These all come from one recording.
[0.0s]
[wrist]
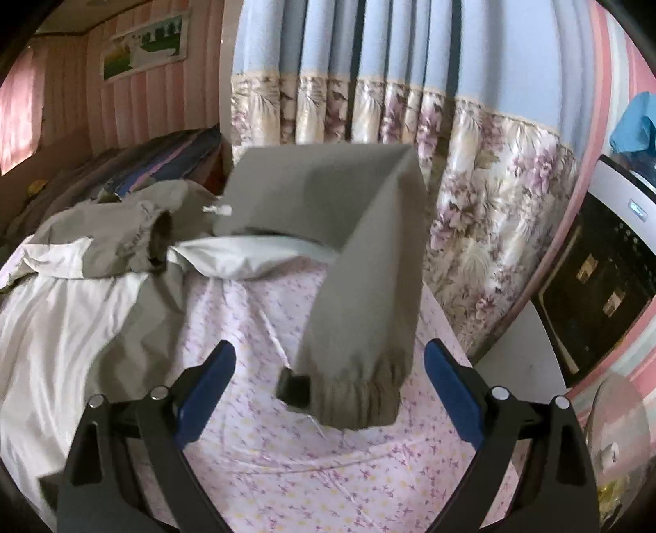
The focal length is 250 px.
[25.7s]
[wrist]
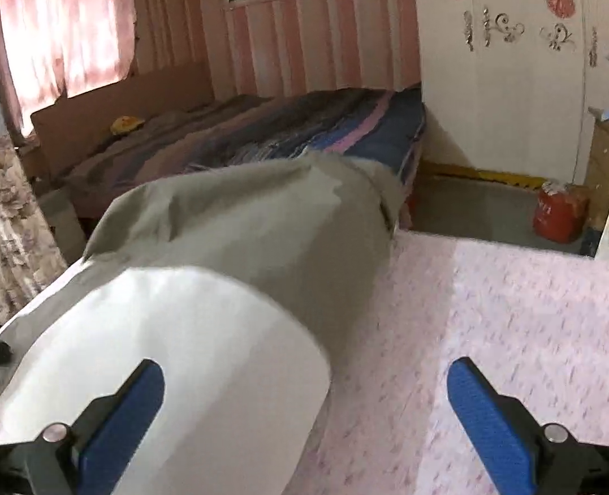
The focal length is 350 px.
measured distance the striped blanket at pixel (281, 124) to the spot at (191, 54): 216.1 cm
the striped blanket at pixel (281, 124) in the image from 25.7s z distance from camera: 185.5 cm
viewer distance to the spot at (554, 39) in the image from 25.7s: 154.7 cm
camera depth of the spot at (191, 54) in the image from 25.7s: 315.0 cm
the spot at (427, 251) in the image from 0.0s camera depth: 55.8 cm
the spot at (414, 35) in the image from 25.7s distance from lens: 242.5 cm
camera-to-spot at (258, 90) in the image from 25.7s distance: 323.7 cm
